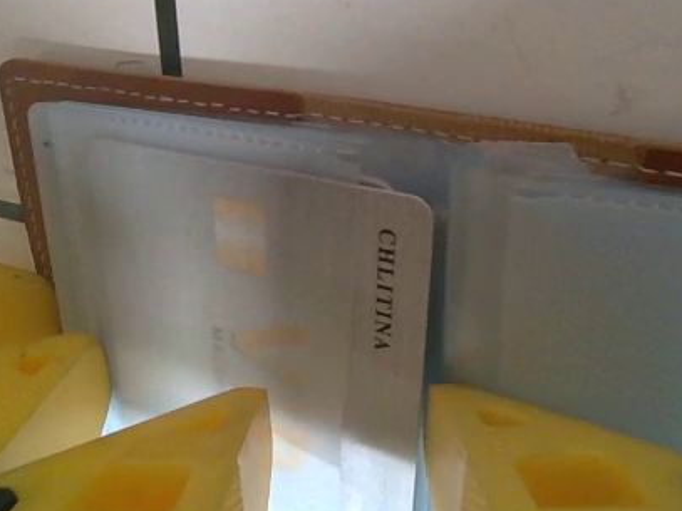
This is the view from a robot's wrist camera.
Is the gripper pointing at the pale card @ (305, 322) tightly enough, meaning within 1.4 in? yes
